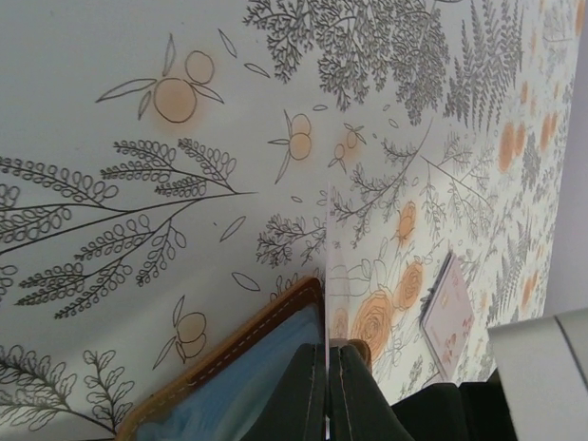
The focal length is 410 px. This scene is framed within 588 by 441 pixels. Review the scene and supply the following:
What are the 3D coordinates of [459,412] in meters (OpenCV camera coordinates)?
(0.041, 0.047, 0.098)

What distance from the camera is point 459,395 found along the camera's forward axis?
0.102 meters

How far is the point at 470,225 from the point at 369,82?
0.166m

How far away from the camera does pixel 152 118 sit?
9.8 centimetres

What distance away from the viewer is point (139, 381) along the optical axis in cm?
10.7

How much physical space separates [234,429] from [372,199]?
0.339 ft

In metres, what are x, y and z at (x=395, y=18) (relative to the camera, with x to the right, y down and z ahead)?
(0.043, -0.084, 0.168)

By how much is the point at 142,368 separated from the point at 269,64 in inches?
3.55

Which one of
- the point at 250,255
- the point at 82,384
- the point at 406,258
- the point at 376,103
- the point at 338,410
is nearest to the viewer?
the point at 338,410

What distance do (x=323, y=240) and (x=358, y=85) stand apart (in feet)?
0.200

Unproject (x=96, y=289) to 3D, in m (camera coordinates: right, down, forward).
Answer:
(-0.044, 0.015, 0.095)

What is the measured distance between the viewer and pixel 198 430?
0.121 metres

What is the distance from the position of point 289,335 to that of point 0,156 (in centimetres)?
10.1

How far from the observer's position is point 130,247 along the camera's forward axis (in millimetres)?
99

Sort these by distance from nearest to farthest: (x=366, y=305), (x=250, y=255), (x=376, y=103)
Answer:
1. (x=250, y=255)
2. (x=376, y=103)
3. (x=366, y=305)

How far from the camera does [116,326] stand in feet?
0.327

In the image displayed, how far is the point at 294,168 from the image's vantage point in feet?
0.449

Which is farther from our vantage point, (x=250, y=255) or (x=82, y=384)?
(x=250, y=255)

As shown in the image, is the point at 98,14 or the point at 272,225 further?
the point at 272,225

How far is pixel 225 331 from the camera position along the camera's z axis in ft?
0.414

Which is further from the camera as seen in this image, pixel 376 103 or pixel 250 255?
pixel 376 103

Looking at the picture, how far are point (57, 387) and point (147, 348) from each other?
0.068 feet

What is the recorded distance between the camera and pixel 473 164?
0.267m
